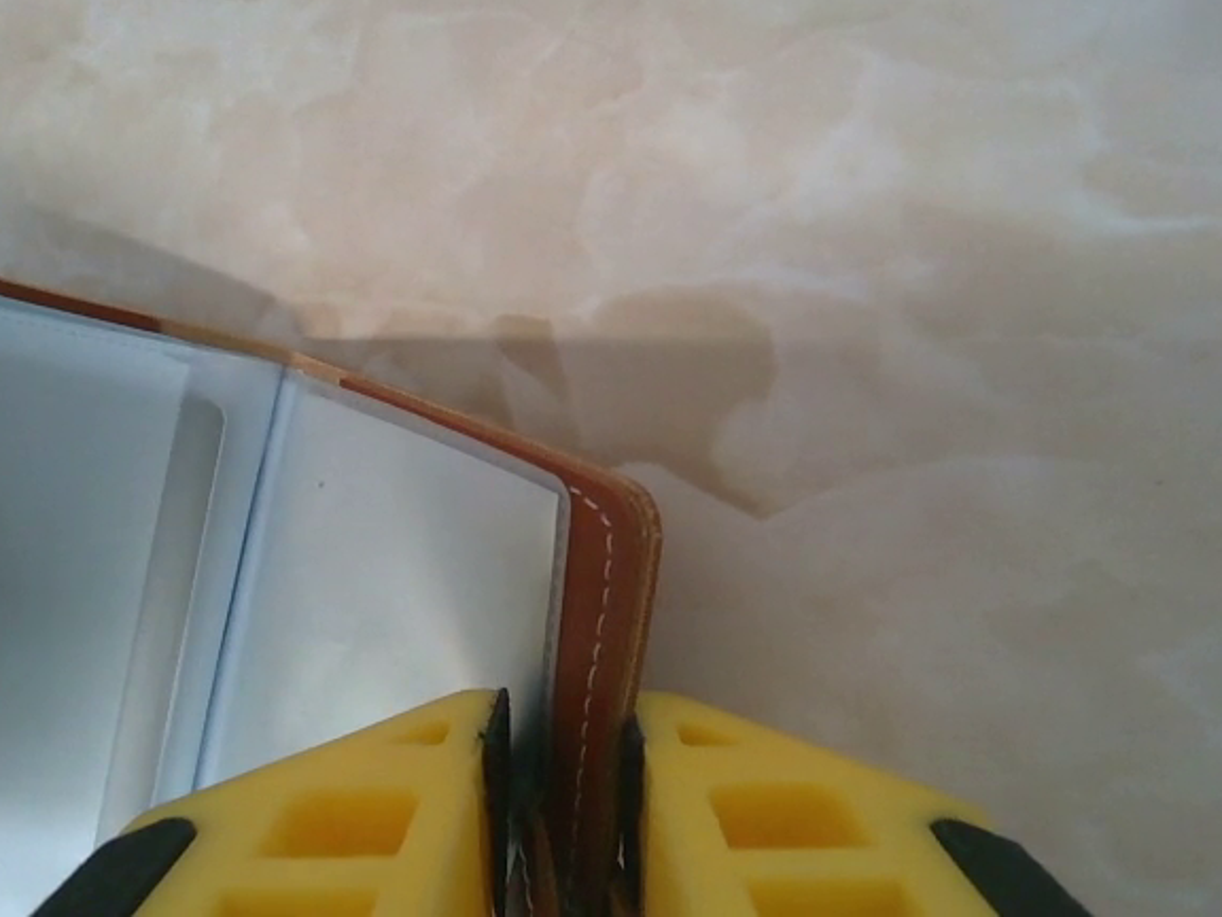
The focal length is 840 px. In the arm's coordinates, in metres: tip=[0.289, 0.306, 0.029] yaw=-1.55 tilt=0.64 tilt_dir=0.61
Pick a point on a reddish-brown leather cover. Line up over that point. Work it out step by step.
Reddish-brown leather cover: pixel (616, 525)
Going straight down, the gripper lands at: (568, 732)
Offset right in the picture: about 0.006 m
Offset up in the picture: about 0.023 m
Picture right, in the arm's axes = (cos(yaw), sin(yaw)) = (cos(-1.55), sin(-1.55)) = (0.021, -1.000)
Picture up, in the arm's axes = (-sin(yaw), cos(yaw)) = (1.000, 0.021)
Move = offset right * picture right + offset up * picture up = 0.006 * (0.021, -1.000) + 0.023 * (1.000, 0.021) = (0.023, -0.006) m
Target = tip + move = (0.289, 0.306) + (0.023, -0.006) = (0.312, 0.300) m
Length of the move = sqrt(0.023^2 + (-0.006)^2) = 0.024 m
Lined up already (within 0.02 m)? 0.024 >= 0.02, so no
